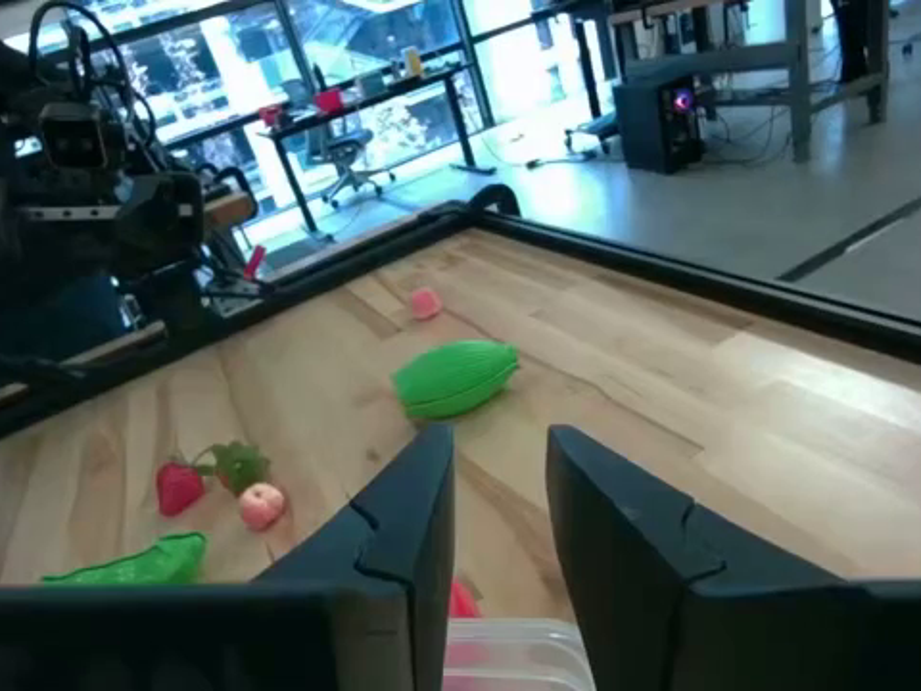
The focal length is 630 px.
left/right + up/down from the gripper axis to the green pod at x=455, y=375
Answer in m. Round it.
left 0.01; down 0.11
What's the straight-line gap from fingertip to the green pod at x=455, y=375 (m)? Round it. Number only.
0.32
